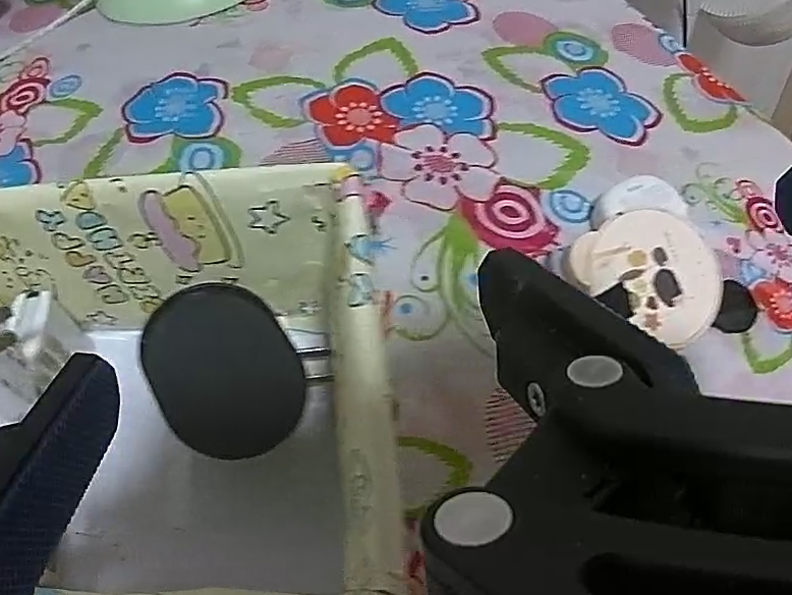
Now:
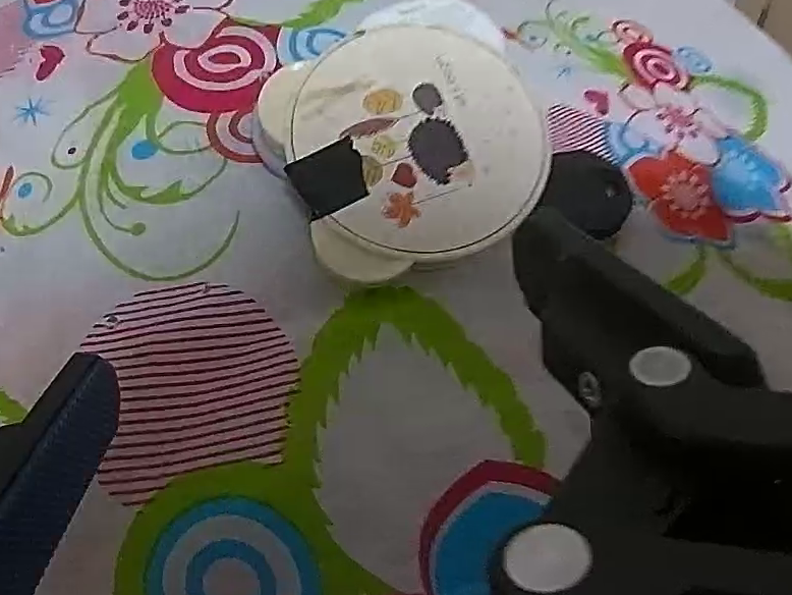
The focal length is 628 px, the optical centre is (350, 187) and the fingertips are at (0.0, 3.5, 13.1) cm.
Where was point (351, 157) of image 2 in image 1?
[624, 292]
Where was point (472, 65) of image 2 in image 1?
[680, 234]
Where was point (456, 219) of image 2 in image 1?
[677, 329]
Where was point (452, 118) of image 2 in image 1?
[673, 268]
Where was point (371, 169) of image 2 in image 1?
[634, 299]
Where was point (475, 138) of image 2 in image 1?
[685, 280]
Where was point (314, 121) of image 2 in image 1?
[602, 271]
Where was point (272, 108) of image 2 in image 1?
[577, 263]
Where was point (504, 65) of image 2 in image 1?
[694, 232]
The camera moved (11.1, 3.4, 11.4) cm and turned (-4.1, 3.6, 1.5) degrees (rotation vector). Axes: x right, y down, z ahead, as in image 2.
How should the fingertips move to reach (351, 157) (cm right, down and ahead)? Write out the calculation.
Match in image 1: (624, 292)
Lens distortion: too large to triangulate
Depth by eye ≈ 16.5 cm
Right of the camera = (x - centre x) × depth / focal length = (351 - 350) × 16.5 / 628 = 0.0 cm
Down from the camera = (y - centre y) × depth / focal length = (157 - 187) × 16.5 / 628 = -0.8 cm
From the fingertips = (right, down, depth) - fingertips = (0.0, -0.8, 16.5) - (0.0, 3.5, 13.1) = (0.0, -4.3, 3.4) cm
Between the fingers? no
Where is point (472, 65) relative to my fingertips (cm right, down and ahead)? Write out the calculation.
Match in image 1: (680, 234)
Lens distortion: too large to triangulate
Depth by eye ≈ 17.7 cm
Right of the camera = (x - centre x) × depth / focal length = (472 - 350) × 17.7 / 628 = 3.4 cm
Down from the camera = (y - centre y) × depth / focal length = (65 - 187) × 17.7 / 628 = -3.4 cm
From the fingertips = (right, down, depth) - fingertips = (3.4, -3.4, 17.7) - (0.0, 3.5, 13.1) = (3.4, -6.9, 4.6) cm
Between the fingers? no
